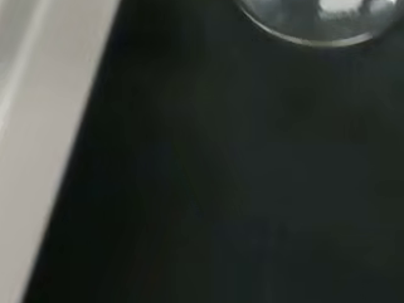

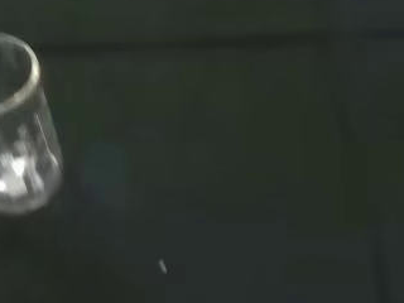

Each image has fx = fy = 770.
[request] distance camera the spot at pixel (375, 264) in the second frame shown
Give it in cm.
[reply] 48.0 cm
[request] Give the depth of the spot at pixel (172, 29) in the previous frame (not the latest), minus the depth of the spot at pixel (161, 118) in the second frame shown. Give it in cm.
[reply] -32.2 cm
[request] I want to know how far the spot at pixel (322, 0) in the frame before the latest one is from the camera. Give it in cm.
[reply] 21.4 cm
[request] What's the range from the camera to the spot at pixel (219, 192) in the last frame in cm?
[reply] 51.7 cm
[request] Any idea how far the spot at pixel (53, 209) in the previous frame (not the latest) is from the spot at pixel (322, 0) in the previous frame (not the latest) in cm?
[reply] 9.4 cm
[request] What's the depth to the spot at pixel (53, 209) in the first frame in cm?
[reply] 21.3 cm
